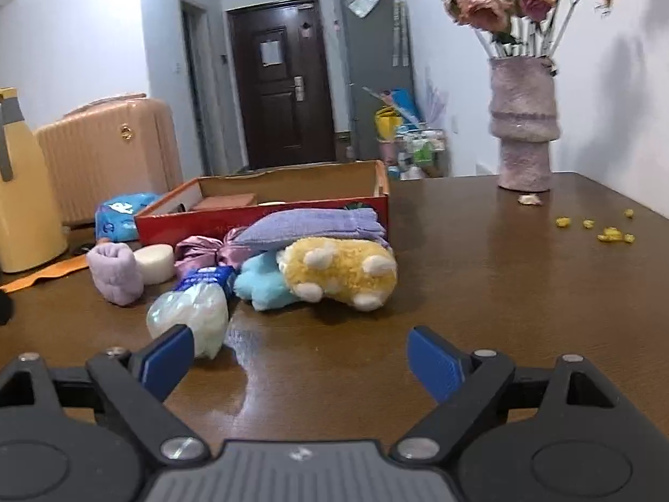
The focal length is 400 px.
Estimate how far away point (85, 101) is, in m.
2.751
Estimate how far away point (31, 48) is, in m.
2.625
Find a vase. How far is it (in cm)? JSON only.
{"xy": [524, 118], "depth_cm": 57.7}
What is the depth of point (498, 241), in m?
0.456
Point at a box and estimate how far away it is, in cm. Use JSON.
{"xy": [167, 220], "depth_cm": 49.5}
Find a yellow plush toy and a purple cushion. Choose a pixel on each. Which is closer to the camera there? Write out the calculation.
Yellow plush toy: pixel (353, 271), depth ≈ 33.2 cm
Purple cushion: pixel (278, 230), depth ≈ 38.1 cm
Comparison: 33.2 < 38.1
Answer: yellow plush toy
